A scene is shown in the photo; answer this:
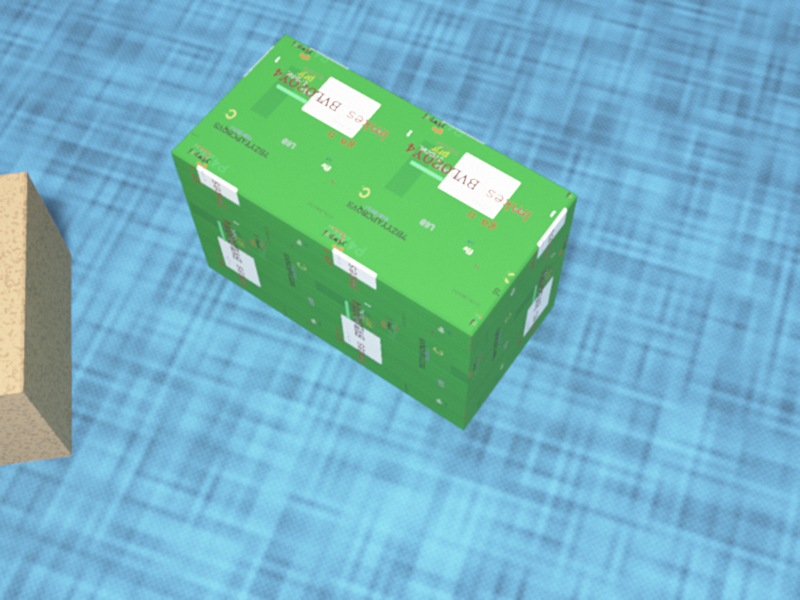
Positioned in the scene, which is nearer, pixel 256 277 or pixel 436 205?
pixel 436 205

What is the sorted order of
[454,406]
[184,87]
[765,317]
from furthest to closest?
[184,87] > [765,317] > [454,406]

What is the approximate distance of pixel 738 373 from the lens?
0.42 m

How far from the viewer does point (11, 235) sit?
0.38 metres

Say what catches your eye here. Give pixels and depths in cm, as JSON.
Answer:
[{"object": "box", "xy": [376, 226], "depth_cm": 35.9}]

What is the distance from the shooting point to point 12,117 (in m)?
0.48

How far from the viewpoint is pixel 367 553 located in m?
0.39

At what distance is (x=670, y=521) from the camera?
39.2 cm

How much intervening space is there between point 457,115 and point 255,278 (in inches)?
4.67

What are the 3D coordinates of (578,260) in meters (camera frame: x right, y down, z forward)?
(0.069, -0.015, 0.442)

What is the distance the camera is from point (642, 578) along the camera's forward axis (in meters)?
0.38

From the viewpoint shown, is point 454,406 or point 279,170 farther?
point 454,406

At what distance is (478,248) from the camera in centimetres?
35.5

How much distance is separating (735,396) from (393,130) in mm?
159

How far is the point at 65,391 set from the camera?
1.341 feet

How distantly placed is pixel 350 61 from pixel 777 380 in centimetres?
22.1

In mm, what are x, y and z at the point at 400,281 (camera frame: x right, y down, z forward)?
(0, -6, 350)

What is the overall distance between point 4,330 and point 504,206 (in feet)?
0.54
